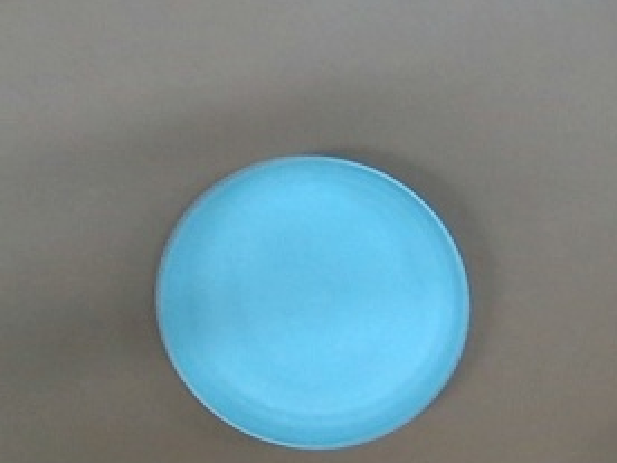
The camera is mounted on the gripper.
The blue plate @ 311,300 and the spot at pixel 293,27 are 17.9 centimeters apart.
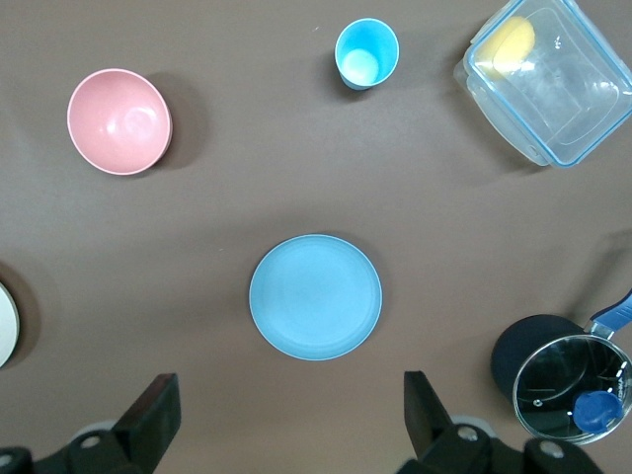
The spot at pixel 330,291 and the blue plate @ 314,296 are 2.6 centimeters apart.
